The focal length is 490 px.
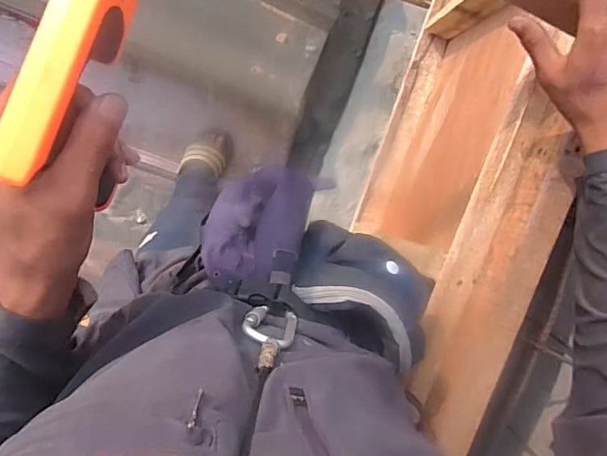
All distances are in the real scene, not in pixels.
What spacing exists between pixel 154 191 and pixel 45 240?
1.14 metres

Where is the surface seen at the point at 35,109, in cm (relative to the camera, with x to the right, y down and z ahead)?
(-13.0, -5.7, 23.2)

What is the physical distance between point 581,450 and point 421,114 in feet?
2.55

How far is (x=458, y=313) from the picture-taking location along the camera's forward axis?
1.859 feet

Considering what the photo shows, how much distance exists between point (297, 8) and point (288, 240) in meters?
0.89

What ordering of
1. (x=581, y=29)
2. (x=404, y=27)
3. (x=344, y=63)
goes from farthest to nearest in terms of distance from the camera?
(x=344, y=63), (x=404, y=27), (x=581, y=29)

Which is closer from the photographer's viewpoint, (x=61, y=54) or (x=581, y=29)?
(x=61, y=54)

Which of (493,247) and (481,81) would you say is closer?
(493,247)

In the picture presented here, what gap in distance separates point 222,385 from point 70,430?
7.9cm

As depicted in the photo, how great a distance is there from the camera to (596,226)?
429mm

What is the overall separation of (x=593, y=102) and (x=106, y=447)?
1.426 ft

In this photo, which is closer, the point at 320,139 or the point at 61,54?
the point at 61,54

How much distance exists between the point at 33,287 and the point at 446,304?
441 mm

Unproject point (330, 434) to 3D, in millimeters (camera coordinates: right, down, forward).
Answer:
(14, 108, 255)

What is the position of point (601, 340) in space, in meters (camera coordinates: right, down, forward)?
(0.253, 0.095, 0.423)

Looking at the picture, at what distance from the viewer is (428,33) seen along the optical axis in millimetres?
1034

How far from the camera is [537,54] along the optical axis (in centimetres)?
43.7

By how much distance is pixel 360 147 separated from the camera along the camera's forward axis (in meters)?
1.37

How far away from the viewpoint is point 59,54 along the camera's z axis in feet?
0.77

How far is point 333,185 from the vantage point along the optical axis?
1.39 m

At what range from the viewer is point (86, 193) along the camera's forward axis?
25.7 cm

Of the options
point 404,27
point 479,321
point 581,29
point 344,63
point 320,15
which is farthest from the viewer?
point 344,63

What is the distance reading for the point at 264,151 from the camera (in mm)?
1382
